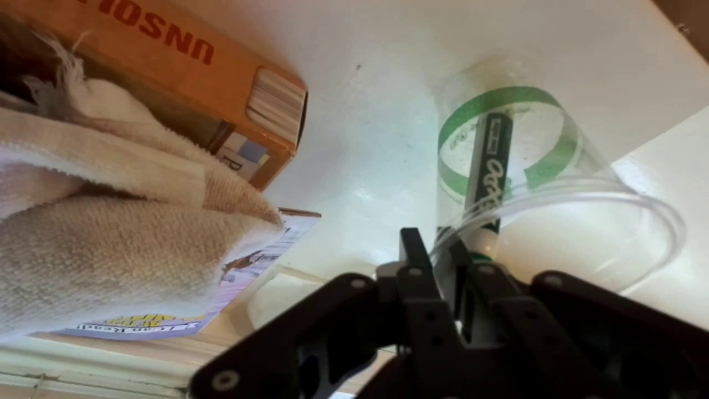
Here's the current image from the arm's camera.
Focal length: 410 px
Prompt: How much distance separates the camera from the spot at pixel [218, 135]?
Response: 17.9 centimetres

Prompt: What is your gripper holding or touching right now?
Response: The rim of the clear plastic cup.

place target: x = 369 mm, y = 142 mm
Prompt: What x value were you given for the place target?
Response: 369 mm

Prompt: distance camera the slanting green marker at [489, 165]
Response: 16.9 centimetres

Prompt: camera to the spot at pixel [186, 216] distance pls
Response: 15.7 centimetres

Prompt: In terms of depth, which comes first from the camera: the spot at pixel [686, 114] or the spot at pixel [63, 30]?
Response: the spot at pixel [63, 30]

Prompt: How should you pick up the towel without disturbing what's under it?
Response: Pinch a fold of the fabric and lift it slowly straight up so nothing beneath gets dragged along.

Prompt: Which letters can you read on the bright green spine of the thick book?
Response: The spine is orange, not green.

